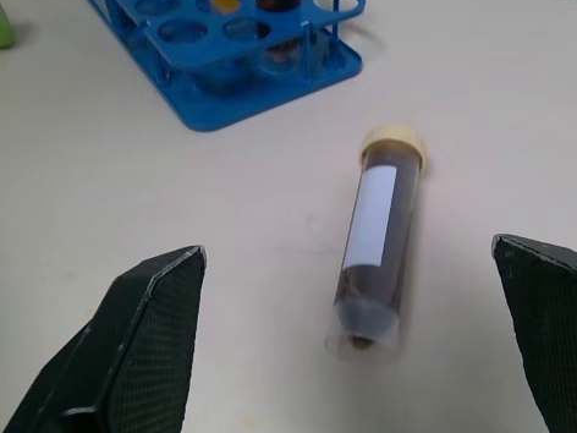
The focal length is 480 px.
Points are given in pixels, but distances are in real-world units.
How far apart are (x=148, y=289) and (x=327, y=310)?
13.9 centimetres

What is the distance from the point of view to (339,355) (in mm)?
191

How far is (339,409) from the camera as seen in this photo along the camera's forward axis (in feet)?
0.580

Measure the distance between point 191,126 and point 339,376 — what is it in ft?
0.570

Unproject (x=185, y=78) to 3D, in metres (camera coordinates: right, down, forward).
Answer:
(-0.066, -0.089, 0.314)

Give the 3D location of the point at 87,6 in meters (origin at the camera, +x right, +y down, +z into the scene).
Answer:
(-0.159, -0.166, 0.387)

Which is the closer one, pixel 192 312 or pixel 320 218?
pixel 192 312

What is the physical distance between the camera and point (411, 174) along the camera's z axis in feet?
0.765

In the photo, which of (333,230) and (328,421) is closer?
(328,421)

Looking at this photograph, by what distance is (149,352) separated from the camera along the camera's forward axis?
7.0 centimetres

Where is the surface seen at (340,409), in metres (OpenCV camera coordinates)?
(0.019, 0.072, 0.177)

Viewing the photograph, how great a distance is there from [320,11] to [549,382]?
267mm

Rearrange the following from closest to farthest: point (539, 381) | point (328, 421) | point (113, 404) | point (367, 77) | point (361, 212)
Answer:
1. point (113, 404)
2. point (539, 381)
3. point (328, 421)
4. point (361, 212)
5. point (367, 77)

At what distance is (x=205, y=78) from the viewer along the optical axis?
1.028ft

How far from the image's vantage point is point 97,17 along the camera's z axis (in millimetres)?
376

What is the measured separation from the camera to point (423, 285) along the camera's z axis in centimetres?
21.1

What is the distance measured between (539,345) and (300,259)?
149 mm

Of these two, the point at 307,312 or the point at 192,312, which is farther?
the point at 307,312

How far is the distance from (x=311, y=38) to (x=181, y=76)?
0.286 ft

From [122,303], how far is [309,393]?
0.416 feet

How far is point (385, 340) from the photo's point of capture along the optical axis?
0.191m

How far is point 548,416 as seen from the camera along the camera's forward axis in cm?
7.7

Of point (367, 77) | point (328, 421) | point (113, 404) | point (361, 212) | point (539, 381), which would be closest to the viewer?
point (113, 404)
